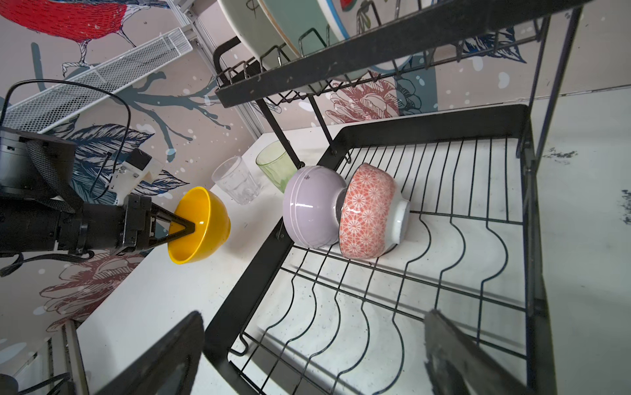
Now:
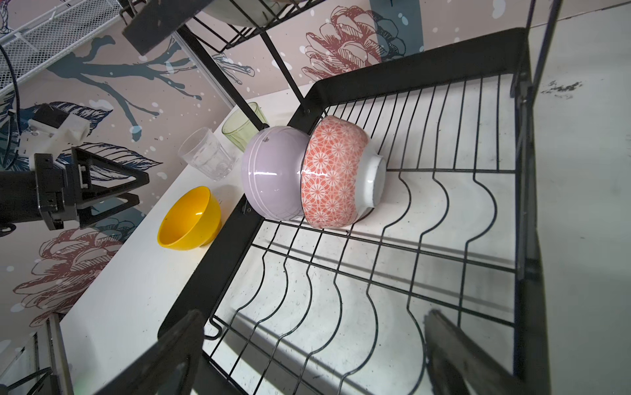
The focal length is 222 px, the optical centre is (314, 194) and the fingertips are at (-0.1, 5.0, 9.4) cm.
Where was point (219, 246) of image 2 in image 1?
[254, 267]
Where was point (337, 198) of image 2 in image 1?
[371, 233]
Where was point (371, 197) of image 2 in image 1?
[399, 235]
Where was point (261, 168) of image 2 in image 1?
[302, 200]
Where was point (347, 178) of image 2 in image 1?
[380, 217]
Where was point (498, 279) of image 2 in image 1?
[510, 316]
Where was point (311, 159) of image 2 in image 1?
[350, 199]
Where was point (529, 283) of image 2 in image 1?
[538, 319]
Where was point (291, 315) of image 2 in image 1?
[317, 337]
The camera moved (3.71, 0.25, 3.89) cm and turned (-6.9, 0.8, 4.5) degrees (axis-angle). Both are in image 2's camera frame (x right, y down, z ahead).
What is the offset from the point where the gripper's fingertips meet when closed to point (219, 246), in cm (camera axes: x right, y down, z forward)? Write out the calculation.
In image 1: (254, 267)
Lens distortion: small
Corrected for the turn = (254, 267) rotated by (6.9, -0.8, -4.5) degrees = (257, 243)
Parallax in x = 257 - 219 = 38 px
Pixels from centre = 257 - 314 = -57 px
Depth = (focal length · move right - pixels from centre · move ahead) / parallax = (222 · 3.71 - (-57) · 3.89) / 38 = (823.62 - (-221.73)) / 38 = 1045.35 / 38 = 27.5 cm
Right of the camera ≈ -11.8 cm
Down from the camera ≈ 6.0 cm
Offset = (right, down, depth) - fingertips = (-11.8, 6.0, 27.5) - (-0.1, 5.0, 9.4) = (-11.7, 1.0, 18.1) cm
Would the fingertips close on that exact spot? no
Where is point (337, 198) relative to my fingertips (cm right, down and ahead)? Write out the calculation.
In image 1: (371, 233)
Lens distortion: small
Corrected for the turn = (371, 233) rotated by (6.9, -0.8, -4.5) degrees = (369, 201)
Parallax in x = 369 - 337 = 32 px
Pixels from centre = 369 - 314 = 55 px
Depth = (focal length · move right - pixels from centre · move ahead) / parallax = (222 · 3.71 - 55 · 3.89) / 32 = (823.62 - 213.95) / 32 = 609.67 / 32 = 19.1 cm
Right of the camera = (x - centre x) · depth / focal length = (337 - 314) · 19.1 / 222 = 2.0 cm
Down from the camera = (y - centre y) · depth / focal length = (198 - 194) · 19.1 / 222 = 0.3 cm
Offset = (right, down, depth) - fingertips = (2.0, 0.3, 19.1) - (-0.1, 5.0, 9.4) = (2.1, -4.7, 9.7) cm
Would the fingertips close on that exact spot? no
